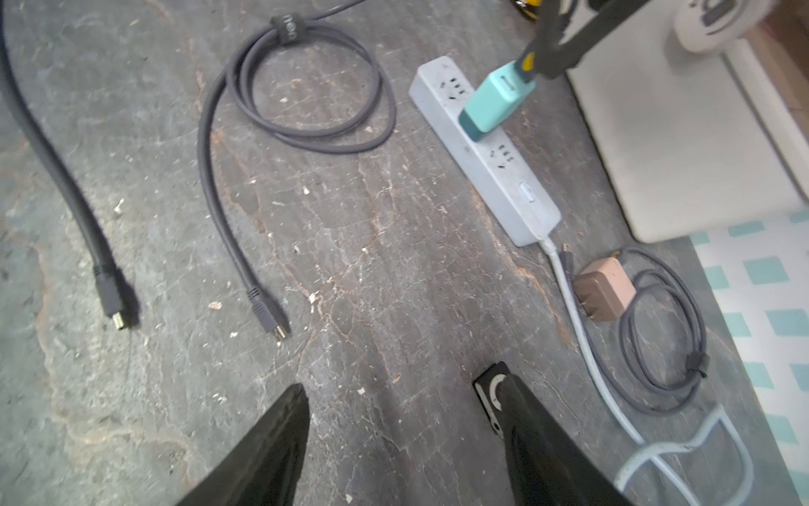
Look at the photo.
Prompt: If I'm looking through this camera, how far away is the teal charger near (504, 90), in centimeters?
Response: 20.0

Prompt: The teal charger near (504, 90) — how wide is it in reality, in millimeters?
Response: 30

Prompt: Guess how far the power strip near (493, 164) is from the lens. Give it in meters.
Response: 0.241

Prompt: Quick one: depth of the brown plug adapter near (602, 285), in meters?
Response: 0.254

